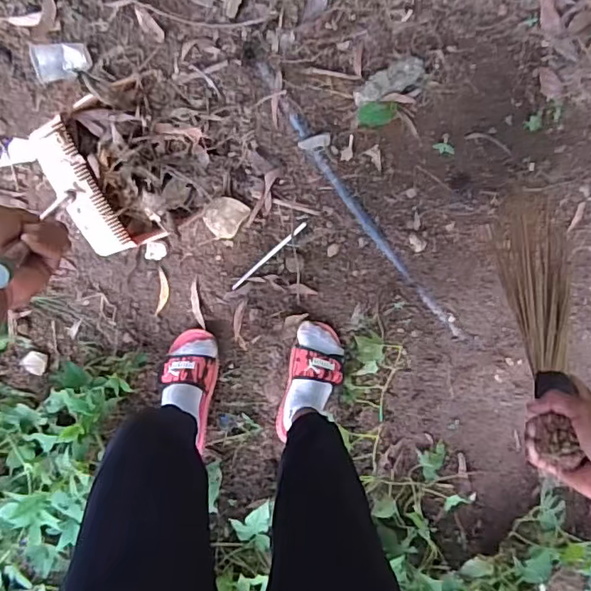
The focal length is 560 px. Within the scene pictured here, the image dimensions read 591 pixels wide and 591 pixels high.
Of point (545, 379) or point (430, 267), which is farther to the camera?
point (430, 267)

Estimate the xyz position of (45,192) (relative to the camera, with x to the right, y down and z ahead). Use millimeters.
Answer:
(-479, -198, 1080)

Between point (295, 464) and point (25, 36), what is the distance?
2.893 feet

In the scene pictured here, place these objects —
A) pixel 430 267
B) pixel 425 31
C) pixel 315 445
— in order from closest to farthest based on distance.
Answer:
pixel 315 445
pixel 425 31
pixel 430 267

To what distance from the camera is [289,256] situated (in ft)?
3.788

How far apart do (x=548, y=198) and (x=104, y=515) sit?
40.34 inches

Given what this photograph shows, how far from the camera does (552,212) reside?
1.177m

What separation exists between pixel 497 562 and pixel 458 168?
89.0cm

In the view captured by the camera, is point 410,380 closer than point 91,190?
No

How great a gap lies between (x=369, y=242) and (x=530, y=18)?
20.65 inches

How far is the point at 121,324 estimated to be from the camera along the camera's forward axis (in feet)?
3.771

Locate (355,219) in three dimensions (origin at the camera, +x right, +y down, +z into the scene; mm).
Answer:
(124, -156, 1163)

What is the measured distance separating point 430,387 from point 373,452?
0.193 m

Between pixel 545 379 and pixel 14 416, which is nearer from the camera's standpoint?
pixel 545 379

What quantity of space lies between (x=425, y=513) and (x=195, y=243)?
79.7cm

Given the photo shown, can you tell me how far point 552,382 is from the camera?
0.632 metres

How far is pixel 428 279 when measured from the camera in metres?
1.208

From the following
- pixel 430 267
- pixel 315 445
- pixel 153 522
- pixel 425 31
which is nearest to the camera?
pixel 153 522

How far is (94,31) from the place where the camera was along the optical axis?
3.339ft

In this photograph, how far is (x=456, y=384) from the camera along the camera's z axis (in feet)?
4.188

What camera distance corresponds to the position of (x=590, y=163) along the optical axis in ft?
3.928

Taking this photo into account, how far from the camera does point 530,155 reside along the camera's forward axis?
1173 mm

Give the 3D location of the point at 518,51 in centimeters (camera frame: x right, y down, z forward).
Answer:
(43.4, -47.5, 110.0)
